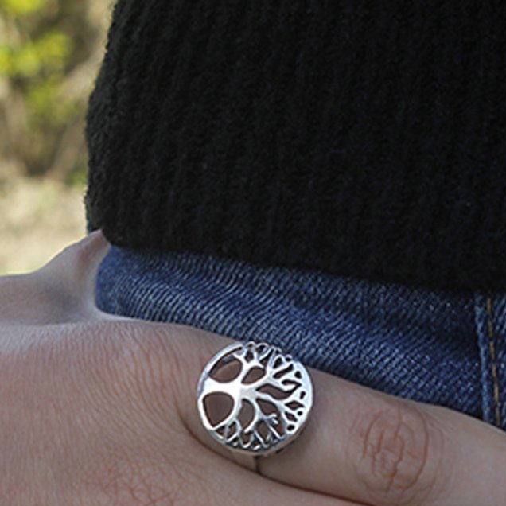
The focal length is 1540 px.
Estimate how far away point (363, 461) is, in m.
0.25
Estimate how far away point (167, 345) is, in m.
0.26
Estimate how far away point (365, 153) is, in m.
0.26
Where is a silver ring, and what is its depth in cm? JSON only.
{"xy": [254, 400], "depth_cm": 25.0}
